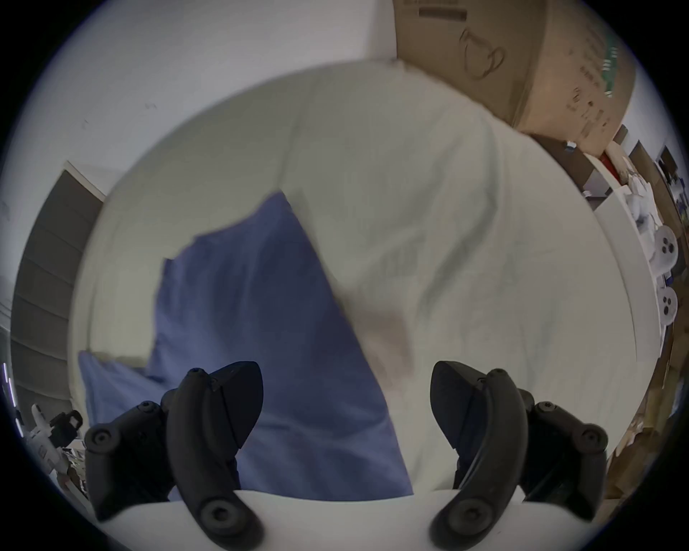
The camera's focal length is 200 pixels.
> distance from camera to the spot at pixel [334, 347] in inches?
Roughly 5.2 inches.
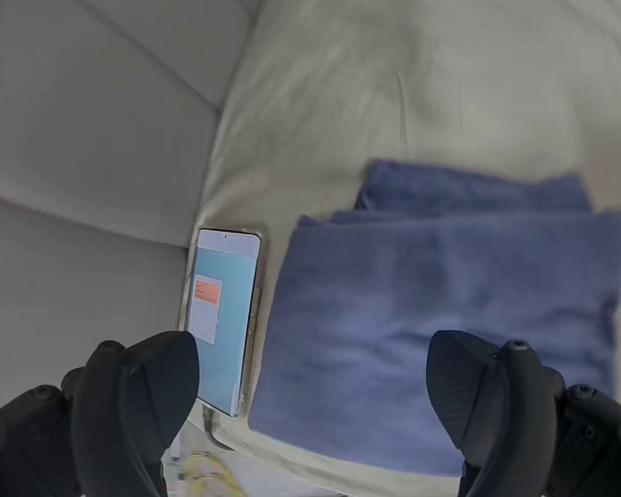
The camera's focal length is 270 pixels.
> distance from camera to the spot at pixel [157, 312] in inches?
Roughly 9.6 inches.
